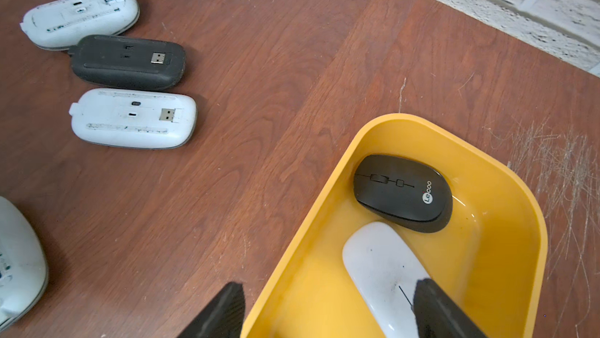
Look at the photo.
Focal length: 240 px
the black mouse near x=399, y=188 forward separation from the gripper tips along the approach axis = 127 mm
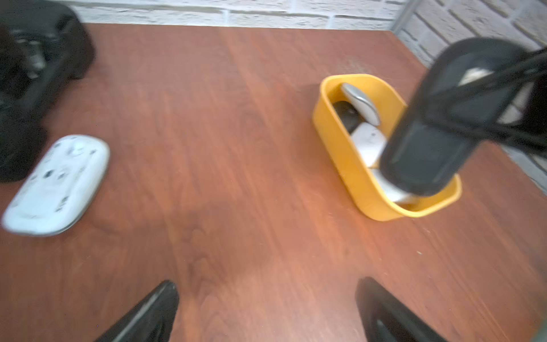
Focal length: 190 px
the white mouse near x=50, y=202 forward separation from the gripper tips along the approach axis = 98 mm
